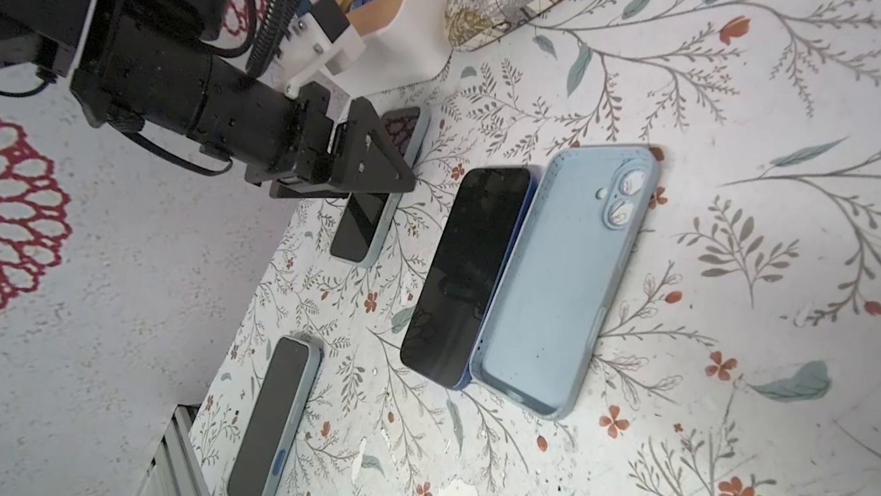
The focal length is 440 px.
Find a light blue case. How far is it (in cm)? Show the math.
Position in the image: (562, 275)
Edges: (514, 401), (610, 146)
Size in the image = √((610 − 514)² + (401 − 146)²) = 272 px
Actual size ≈ 15.3 cm
Depth = focal length × actual size ÷ size in the image = 440 × 15.3 ÷ 272 = 24.8 cm
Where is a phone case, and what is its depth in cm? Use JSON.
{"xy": [309, 341], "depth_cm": 42.2}
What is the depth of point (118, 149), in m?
0.47
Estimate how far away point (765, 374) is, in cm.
18.4
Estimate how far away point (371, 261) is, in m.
0.39
